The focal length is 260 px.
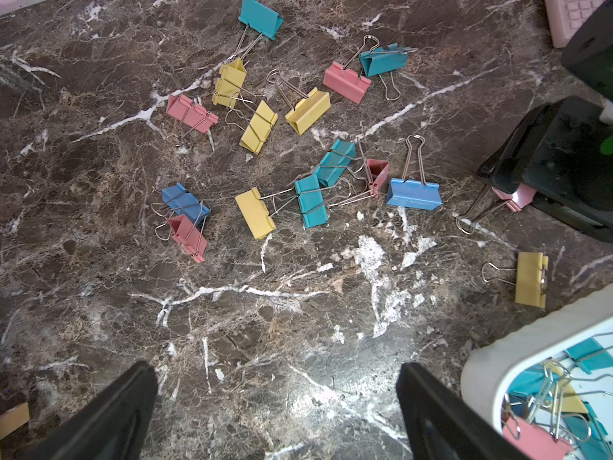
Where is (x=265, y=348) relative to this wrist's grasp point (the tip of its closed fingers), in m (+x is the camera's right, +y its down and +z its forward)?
(-0.035, 0.072, 0.186)

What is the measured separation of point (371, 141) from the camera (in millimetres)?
314

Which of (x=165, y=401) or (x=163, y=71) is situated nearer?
(x=165, y=401)

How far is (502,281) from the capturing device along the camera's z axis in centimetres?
30.4

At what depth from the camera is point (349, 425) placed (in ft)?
0.910

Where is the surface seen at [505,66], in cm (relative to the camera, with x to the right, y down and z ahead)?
(23.0, -18.0, 33.2)

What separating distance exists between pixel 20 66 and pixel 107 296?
0.321m

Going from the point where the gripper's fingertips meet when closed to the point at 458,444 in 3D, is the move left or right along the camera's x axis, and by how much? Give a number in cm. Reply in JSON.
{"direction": "right", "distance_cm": 5.2}

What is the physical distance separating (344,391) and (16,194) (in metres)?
0.452

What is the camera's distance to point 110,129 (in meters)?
0.299

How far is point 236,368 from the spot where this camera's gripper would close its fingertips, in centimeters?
21.4

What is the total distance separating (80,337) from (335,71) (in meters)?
0.415

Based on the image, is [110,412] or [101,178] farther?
[101,178]

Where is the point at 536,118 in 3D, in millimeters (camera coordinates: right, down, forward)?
(184, -85, 234)

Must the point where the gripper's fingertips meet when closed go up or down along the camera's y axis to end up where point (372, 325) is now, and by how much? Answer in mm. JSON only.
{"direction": "down", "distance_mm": 46}

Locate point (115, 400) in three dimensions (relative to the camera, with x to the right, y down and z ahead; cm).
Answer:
(-5.2, 4.3, 6.4)

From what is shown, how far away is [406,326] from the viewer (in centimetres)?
29.2

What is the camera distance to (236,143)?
0.305m

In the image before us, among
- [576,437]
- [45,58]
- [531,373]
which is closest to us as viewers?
[531,373]

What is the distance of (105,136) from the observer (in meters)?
0.297

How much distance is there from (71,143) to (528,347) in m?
0.527

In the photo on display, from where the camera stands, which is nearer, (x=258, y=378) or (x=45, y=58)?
(x=258, y=378)

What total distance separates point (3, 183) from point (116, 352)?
253 mm

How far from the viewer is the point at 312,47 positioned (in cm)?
32.5

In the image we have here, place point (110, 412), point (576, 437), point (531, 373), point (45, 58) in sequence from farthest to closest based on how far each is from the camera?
point (45, 58), point (576, 437), point (531, 373), point (110, 412)

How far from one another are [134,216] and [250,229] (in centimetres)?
14.2

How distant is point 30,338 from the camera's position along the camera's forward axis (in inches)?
10.43
